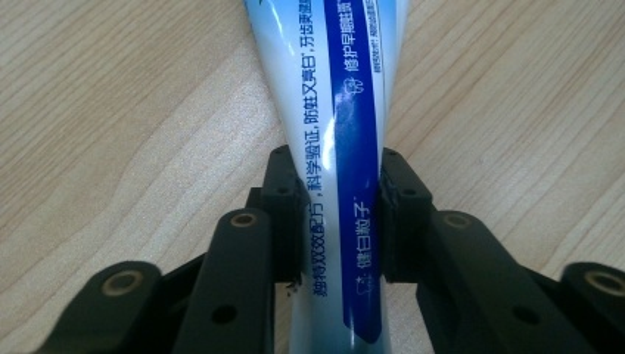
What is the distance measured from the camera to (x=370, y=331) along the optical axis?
3.47 inches

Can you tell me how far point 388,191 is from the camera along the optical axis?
0.276ft

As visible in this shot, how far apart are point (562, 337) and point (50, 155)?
149 millimetres

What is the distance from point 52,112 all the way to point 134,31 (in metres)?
0.04

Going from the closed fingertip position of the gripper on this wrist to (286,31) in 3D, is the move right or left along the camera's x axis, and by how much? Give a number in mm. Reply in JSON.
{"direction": "left", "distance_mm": 17}

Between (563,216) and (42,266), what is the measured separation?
19.6 cm

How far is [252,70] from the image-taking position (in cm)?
11.8

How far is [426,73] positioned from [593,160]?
76 mm

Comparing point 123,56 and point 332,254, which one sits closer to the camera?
point 332,254

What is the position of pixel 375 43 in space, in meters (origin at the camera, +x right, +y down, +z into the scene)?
(0.017, -0.036, 0.086)

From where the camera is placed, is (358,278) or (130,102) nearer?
(358,278)

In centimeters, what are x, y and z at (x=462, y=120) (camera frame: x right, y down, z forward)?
(5.8, -2.2, 12.3)

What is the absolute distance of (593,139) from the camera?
4.98 inches

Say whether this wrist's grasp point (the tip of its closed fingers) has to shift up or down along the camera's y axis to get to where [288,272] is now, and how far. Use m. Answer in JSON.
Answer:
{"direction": "down", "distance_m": 0.023}

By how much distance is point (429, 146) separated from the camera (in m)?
0.12

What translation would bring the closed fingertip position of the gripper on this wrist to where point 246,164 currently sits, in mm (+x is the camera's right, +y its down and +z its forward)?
(-34, -7, 6)

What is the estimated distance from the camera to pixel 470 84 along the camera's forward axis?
0.12 metres

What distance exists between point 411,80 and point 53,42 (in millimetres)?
131

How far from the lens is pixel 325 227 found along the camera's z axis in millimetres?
86

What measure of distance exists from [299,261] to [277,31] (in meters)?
0.06

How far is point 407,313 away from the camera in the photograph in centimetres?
12.0

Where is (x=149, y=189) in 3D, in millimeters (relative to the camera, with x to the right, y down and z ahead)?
(-59, 4, 115)

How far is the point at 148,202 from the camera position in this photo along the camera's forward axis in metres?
0.12

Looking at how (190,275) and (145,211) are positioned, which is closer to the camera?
(190,275)

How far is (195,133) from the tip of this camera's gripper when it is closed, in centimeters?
5.6
